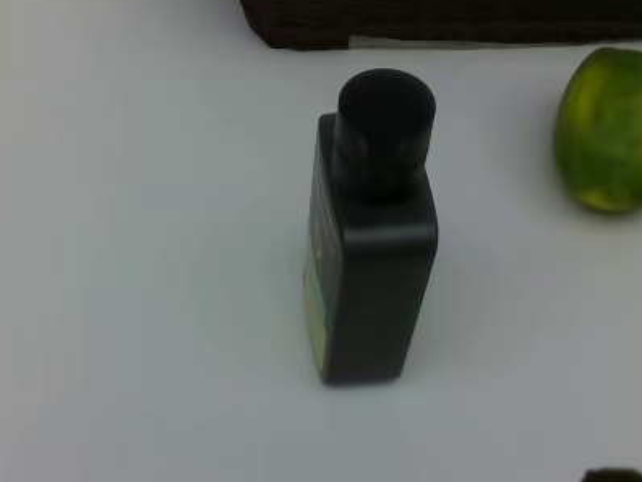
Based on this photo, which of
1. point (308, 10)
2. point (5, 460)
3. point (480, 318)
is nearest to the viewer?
point (5, 460)

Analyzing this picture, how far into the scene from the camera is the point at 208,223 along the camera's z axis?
0.461m

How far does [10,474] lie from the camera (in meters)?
0.377

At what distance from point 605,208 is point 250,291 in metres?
0.176

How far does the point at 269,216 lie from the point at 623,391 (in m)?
0.173

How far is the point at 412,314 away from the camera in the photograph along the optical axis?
14.60 inches

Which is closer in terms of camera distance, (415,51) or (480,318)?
(480,318)

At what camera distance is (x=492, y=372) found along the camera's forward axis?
0.422 m

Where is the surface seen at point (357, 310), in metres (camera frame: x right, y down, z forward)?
(0.013, 0.026, 0.364)

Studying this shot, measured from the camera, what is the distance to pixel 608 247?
1.536 ft

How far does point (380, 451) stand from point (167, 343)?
0.101 metres

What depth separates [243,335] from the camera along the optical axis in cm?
42.4

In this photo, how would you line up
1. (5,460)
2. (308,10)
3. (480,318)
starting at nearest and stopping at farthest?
(5,460) → (480,318) → (308,10)

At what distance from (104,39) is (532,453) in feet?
1.018

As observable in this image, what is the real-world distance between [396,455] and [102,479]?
0.383 feet

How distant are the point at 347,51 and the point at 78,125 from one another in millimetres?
151

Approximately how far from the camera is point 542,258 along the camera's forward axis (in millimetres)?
461

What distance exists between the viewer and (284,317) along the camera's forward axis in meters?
0.431

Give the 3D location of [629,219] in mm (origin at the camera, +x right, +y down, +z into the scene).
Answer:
(145, -10, 479)

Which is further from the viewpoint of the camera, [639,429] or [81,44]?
[81,44]

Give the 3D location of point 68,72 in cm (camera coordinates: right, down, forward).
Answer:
(-13.3, -8.9, 51.5)

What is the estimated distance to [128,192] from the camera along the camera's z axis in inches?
18.44

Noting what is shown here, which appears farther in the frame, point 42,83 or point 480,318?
point 42,83
